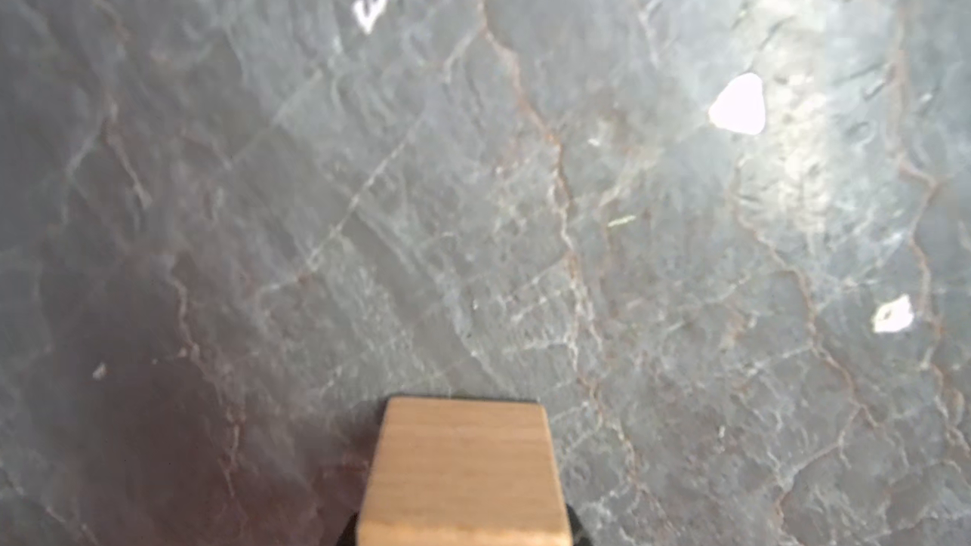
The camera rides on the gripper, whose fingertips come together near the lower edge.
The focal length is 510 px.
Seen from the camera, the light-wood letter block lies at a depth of 6.9 centimeters.
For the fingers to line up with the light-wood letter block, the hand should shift 0.1 centimeters to the right.
